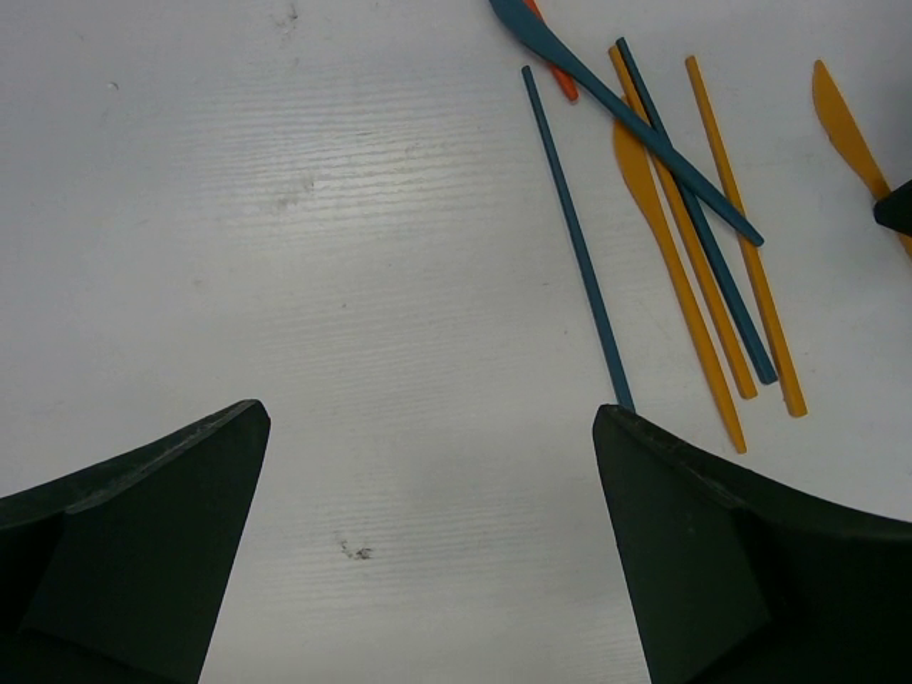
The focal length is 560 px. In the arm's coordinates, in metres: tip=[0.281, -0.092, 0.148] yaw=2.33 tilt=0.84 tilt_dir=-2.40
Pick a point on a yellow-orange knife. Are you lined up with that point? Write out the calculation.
Yellow-orange knife: pixel (631, 156)
Going straight down, the gripper lands at: (434, 373)
Error right in the picture ≈ 0.097 m
Error up in the picture ≈ 0.109 m
Picture right, in the arm's axes = (cos(yaw), sin(yaw)) = (cos(2.33), sin(2.33)) = (-0.688, 0.725)
Picture up, in the arm's axes = (-sin(yaw), cos(yaw)) = (-0.725, -0.688)
Move = error right · picture right + error up · picture up = 0.097 · (-0.688, 0.725) + 0.109 · (-0.725, -0.688) = (-0.146, -0.005) m
New position = tip + move = (0.281, -0.092) + (-0.146, -0.005) = (0.135, -0.097) m
Length of the move = √((-0.146)² + (-0.005)²) = 0.146 m
Lined up (within 0.02 m)? 0.146 ≥ 0.02, so no
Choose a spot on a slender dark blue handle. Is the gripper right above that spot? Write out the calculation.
Slender dark blue handle: pixel (613, 356)
Going straight down, the gripper lands at: (434, 373)
Error right in the picture ≈ 0.090 m
Error up in the picture ≈ 0.009 m
Picture right, in the arm's axes = (cos(yaw), sin(yaw)) = (cos(2.33), sin(2.33)) = (-0.688, 0.725)
Picture up, in the arm's axes = (-sin(yaw), cos(yaw)) = (-0.725, -0.688)
Move = error right · picture right + error up · picture up = 0.090 · (-0.688, 0.725) + 0.009 · (-0.725, -0.688) = (-0.068, 0.059) m
New position = tip + move = (0.281, -0.092) + (-0.068, 0.059) = (0.213, -0.033) m
Length of the move = √((-0.068)² + 0.059²) = 0.090 m
Lined up (within 0.02 m)? 0.090 ≥ 0.02, so no
